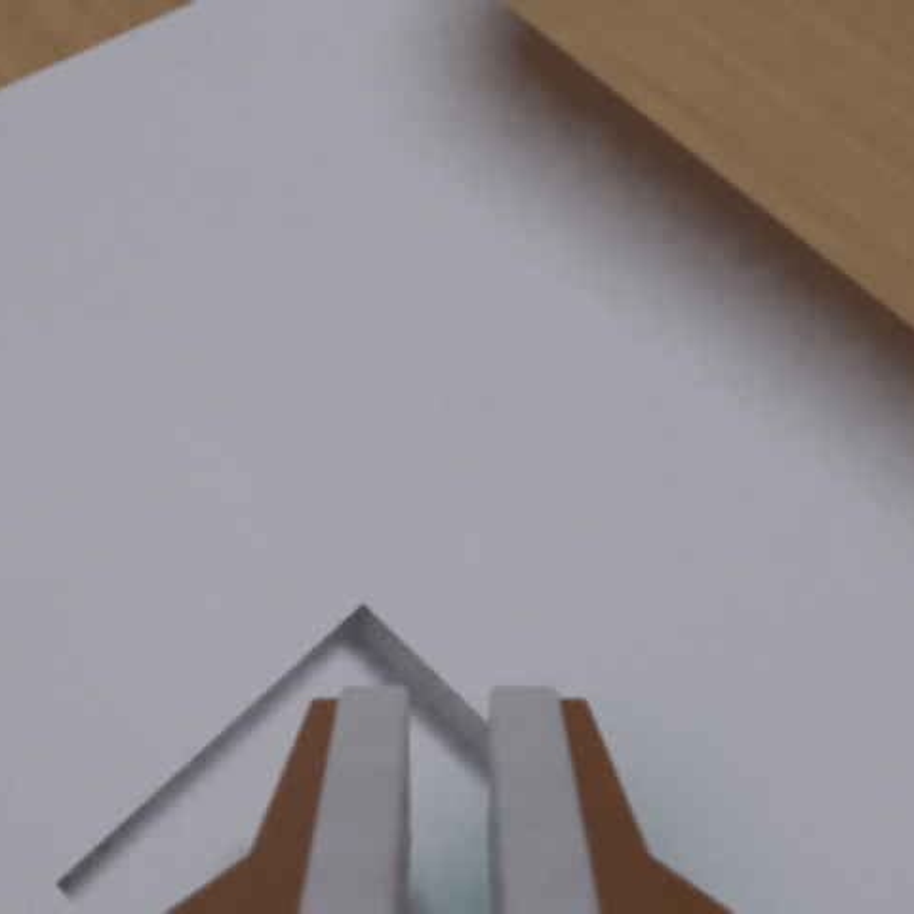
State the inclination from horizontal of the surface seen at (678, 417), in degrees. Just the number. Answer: 0
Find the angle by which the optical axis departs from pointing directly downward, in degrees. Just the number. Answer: 35
